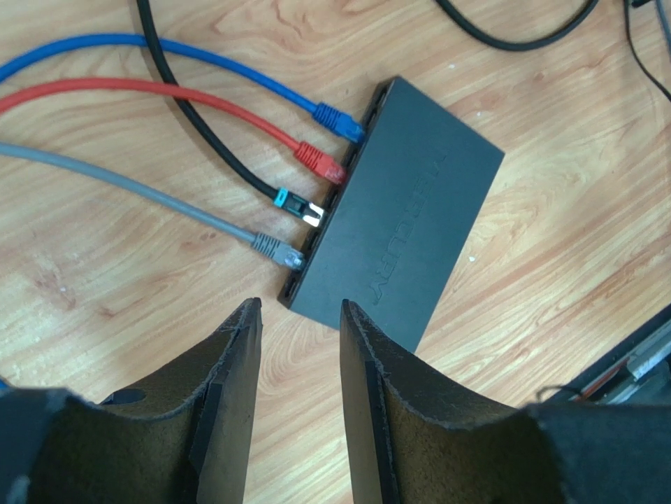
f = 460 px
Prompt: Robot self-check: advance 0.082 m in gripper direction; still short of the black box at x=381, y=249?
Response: Yes

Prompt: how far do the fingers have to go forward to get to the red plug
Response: ~0.140 m

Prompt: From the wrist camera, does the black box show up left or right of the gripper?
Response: Right

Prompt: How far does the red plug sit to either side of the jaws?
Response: Right 0.010 m

